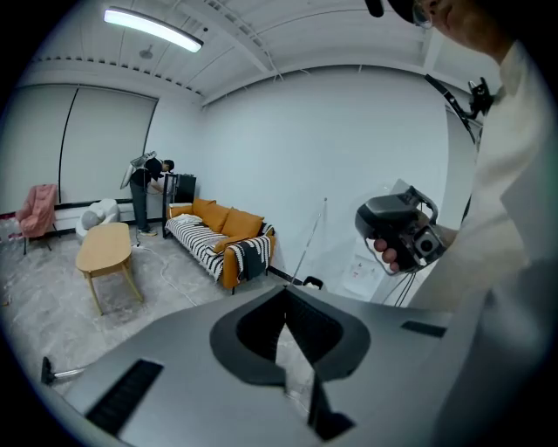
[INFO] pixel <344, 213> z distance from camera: 1.20 m
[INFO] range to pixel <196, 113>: 2.10 m
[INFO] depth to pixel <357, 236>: 1.15 m
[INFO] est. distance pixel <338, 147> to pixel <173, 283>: 2.16 m
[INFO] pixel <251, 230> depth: 1.44 m
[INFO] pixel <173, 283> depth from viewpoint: 1.07 m
